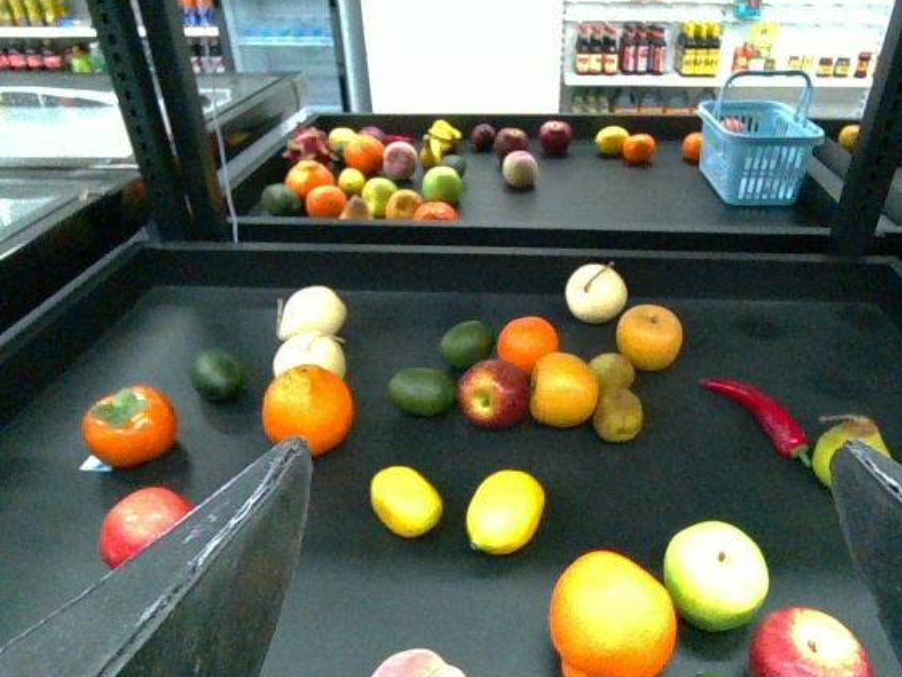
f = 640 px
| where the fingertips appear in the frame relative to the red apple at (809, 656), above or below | above |
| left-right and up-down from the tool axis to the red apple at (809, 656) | right 0.198 metres, down 0.356 metres |
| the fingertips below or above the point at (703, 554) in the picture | above |
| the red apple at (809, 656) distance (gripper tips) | 0.449 metres |
